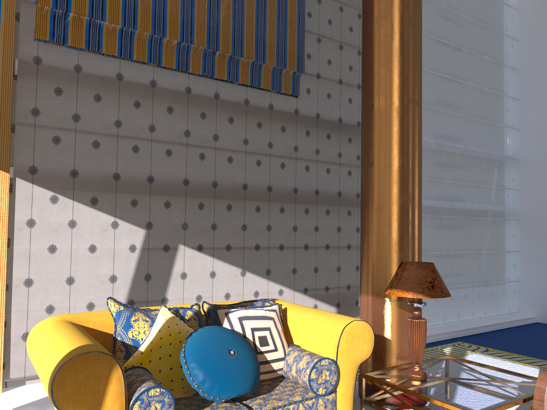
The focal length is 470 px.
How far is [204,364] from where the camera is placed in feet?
7.98

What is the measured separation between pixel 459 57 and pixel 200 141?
4.36 metres

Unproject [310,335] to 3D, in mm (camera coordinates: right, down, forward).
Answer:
(168, 798, 3012)

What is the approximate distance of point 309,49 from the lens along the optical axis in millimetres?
5516

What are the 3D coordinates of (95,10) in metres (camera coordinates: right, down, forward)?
(-1.59, -1.68, 3.99)

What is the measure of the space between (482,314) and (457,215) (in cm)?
158

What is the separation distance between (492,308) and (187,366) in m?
6.11

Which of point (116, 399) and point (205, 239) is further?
point (205, 239)

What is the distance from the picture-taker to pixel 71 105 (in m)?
4.01

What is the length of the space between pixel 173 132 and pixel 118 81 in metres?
0.65

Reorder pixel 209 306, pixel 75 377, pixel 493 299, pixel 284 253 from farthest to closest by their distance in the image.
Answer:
1. pixel 493 299
2. pixel 284 253
3. pixel 209 306
4. pixel 75 377

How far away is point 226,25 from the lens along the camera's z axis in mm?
4718

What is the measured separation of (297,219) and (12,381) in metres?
3.07

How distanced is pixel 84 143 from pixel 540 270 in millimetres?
6860

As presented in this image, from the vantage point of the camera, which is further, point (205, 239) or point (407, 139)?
point (205, 239)

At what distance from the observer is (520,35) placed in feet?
25.9

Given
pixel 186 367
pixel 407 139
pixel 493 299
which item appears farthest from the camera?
pixel 493 299

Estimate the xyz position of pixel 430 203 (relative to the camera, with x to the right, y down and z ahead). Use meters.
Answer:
(2.00, -0.09, 6.46)

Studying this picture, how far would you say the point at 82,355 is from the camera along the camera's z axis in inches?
79.6

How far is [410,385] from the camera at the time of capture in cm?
1050

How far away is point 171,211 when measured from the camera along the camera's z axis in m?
4.49

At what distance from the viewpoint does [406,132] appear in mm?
3750

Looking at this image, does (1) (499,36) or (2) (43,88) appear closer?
(2) (43,88)
